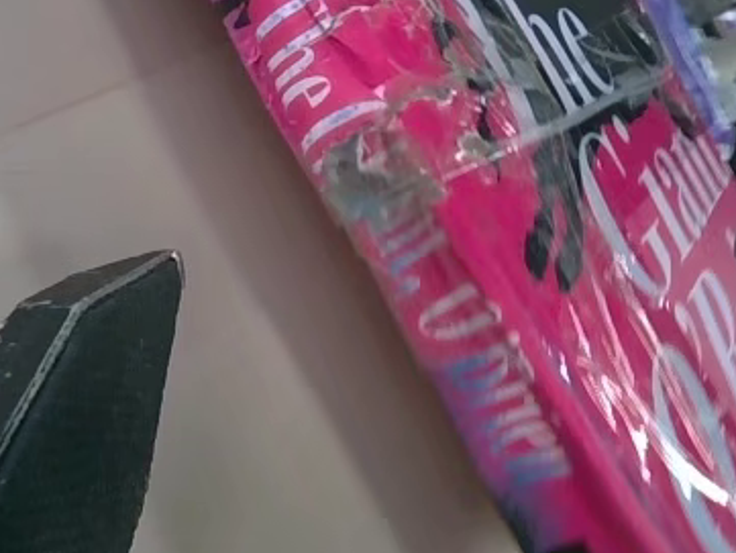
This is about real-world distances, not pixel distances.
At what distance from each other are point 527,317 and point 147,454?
72mm

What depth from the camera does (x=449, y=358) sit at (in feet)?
0.46

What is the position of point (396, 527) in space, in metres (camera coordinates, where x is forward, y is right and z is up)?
(0.171, 0.006, -0.052)

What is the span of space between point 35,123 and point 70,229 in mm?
21

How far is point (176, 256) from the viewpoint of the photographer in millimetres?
104

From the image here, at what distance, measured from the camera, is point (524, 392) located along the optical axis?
13.9 cm

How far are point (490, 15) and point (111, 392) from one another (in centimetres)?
12.2

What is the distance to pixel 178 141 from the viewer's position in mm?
163

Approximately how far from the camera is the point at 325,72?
0.442 ft

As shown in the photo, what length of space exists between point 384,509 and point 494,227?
6.6 centimetres

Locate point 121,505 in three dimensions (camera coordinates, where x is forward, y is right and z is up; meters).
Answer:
(0.082, -0.024, -0.023)

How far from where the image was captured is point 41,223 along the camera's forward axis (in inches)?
5.35

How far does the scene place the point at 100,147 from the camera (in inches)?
5.88

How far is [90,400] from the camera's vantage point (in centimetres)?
7.5

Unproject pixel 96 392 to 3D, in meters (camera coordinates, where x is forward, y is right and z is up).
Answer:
(0.076, -0.025, -0.011)

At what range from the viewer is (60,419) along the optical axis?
6.9 centimetres
